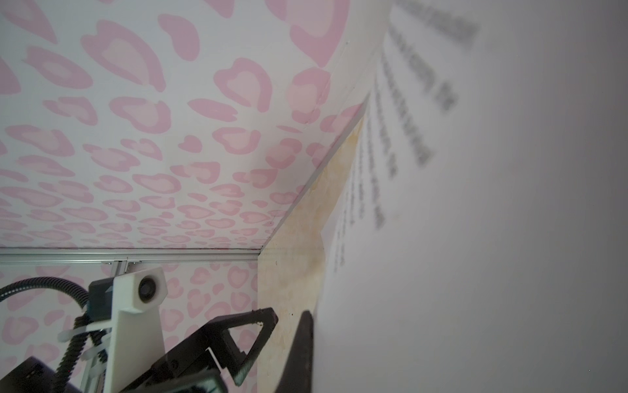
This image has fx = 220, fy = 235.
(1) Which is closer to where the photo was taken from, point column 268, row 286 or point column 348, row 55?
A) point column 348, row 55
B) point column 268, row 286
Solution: A
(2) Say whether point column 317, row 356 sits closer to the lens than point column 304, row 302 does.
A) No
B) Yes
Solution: B
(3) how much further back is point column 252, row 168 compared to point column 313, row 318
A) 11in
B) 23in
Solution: A
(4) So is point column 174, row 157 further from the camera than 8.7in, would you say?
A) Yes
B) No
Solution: A
